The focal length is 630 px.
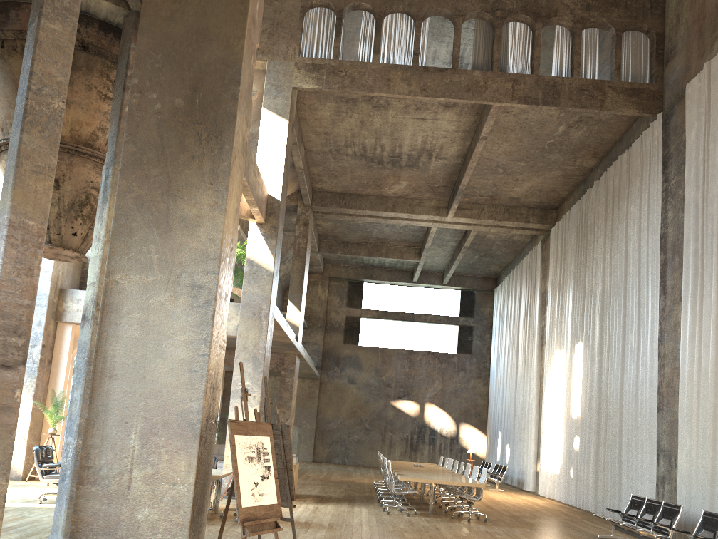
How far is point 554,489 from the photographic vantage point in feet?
57.4

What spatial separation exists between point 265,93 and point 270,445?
9.81 metres

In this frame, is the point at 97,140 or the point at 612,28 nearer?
the point at 97,140

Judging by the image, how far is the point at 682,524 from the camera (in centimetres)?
1051

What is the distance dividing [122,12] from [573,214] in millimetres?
14250

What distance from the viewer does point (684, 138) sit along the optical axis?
12.9m

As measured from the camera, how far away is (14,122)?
5.77m

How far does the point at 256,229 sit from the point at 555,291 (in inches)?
416

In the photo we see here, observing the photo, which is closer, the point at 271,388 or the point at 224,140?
the point at 224,140

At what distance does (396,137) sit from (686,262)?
825cm

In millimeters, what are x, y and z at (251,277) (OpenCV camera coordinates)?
(-2227, 180, 13092)

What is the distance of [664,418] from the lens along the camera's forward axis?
1196cm

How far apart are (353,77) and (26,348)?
10.5m

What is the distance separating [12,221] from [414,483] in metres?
12.9

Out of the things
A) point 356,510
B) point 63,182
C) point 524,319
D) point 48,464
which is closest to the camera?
point 63,182

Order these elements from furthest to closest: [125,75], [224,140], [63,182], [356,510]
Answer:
[356,510] > [63,182] > [125,75] > [224,140]

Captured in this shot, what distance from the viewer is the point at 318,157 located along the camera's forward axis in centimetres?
1891

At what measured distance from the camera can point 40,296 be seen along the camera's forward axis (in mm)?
13001

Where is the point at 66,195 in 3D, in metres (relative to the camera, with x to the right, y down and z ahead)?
(-3.92, -0.97, 8.60)

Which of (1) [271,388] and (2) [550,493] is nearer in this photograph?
(2) [550,493]

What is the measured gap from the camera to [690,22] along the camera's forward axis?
13301 mm

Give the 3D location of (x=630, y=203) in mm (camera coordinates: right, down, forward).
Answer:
(6224, -1482, 14683)

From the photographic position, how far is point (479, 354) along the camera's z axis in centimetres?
2943
